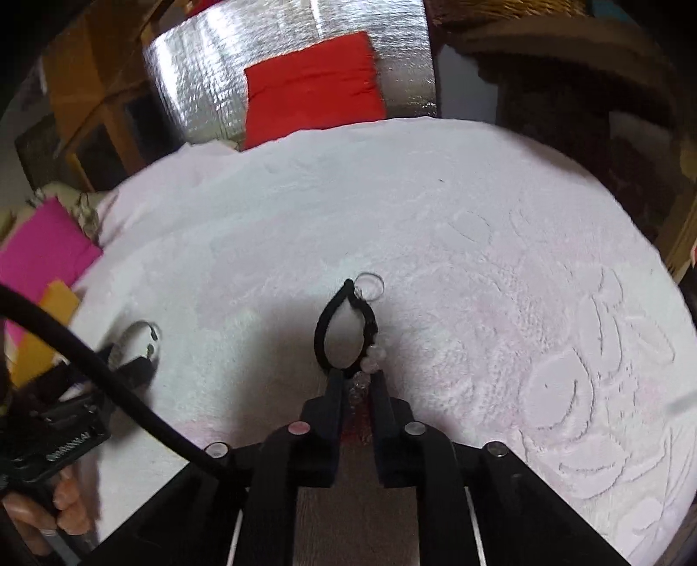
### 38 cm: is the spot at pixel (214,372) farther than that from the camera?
Nope.

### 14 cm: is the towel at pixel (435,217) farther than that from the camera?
Yep.

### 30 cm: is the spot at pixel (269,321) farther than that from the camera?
Nope.

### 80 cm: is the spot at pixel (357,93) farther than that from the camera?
Nope.

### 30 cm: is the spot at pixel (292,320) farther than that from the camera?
Nope.

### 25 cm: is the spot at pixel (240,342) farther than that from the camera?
Nope.

